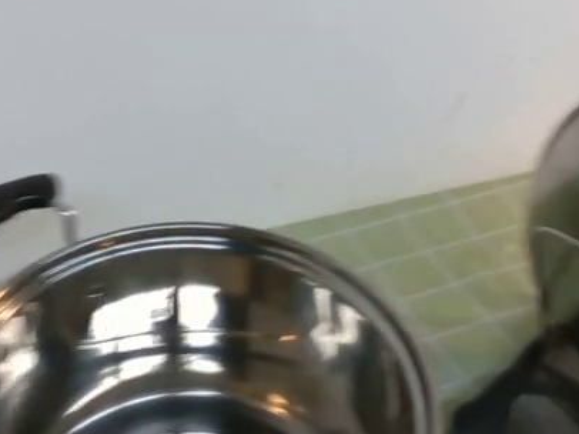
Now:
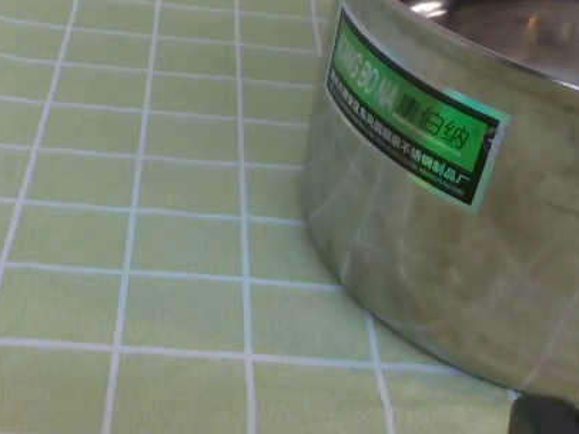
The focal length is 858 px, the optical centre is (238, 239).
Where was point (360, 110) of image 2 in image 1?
out of view
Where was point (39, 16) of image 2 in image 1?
out of view
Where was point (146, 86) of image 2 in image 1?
out of view
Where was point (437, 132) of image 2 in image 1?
out of view
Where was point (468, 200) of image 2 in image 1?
out of view
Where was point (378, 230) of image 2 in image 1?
out of view
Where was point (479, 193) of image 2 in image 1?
out of view
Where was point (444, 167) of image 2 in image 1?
out of view
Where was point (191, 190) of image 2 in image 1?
out of view
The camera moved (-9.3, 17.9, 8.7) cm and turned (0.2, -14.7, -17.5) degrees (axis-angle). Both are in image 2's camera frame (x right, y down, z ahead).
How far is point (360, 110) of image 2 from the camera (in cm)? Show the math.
In image 1: out of view, so can't triangulate
Depth by eye: about 31.1 cm
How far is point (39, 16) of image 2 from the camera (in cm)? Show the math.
In image 1: out of view, so can't triangulate
Depth by eye: about 52.2 cm
